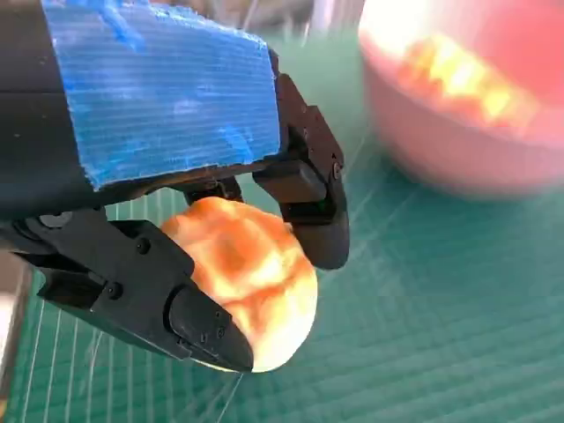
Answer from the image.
the spot at (59, 129) camera distance ... 0.052 meters.
the spot at (21, 391) depth (from camera) ... 0.179 meters.
the spot at (151, 204) minus the spot at (170, 54) depth ... 0.204 meters.
spatial distance the spot at (151, 204) to the spot at (21, 391) ... 0.137 meters.
the spot at (411, 324) distance from lens ... 0.213 meters.
the spot at (117, 406) depth (from camera) ... 0.176 meters.
the spot at (469, 246) range from camera ... 0.253 meters.
